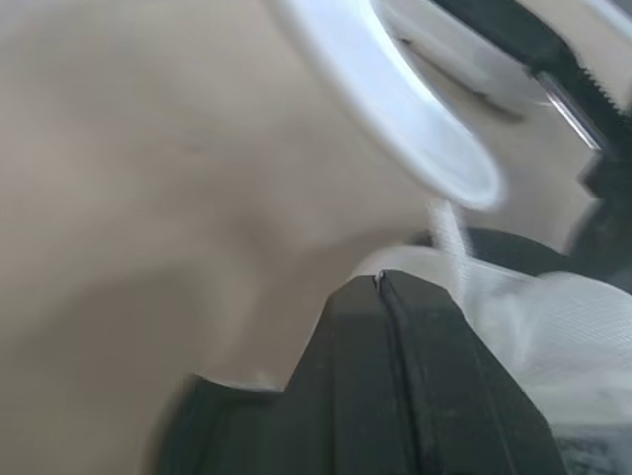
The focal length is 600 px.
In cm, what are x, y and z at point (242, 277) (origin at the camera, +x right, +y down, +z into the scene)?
(-1.8, 1.0, 14.8)

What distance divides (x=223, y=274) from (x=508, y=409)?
0.306 ft

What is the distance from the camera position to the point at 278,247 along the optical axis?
0.528 feet

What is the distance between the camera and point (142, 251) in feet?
0.454

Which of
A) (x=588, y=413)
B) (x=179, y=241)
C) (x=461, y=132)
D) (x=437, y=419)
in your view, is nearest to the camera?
(x=437, y=419)

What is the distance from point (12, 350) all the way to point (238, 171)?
0.081 meters

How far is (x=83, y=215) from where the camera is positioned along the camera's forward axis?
0.451 ft

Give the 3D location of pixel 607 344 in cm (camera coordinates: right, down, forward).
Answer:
(5.1, 1.9, 10.2)

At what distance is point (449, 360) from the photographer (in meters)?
0.067

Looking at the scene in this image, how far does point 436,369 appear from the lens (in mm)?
65

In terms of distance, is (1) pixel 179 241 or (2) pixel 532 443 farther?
(1) pixel 179 241

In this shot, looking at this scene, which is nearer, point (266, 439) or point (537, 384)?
point (266, 439)

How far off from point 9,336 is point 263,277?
6.0 centimetres

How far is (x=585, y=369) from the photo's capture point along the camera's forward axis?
9.6 centimetres

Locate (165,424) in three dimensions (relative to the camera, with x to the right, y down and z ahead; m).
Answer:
(-0.027, 0.034, 0.107)

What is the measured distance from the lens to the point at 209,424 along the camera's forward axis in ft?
0.314

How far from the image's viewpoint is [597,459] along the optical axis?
7.5cm

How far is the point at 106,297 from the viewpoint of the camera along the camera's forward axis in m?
0.126

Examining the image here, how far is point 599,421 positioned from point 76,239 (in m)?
0.108

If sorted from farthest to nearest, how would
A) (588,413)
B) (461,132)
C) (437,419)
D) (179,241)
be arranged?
(179,241), (461,132), (588,413), (437,419)

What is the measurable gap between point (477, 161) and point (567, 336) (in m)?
0.035

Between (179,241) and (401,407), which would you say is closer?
(401,407)
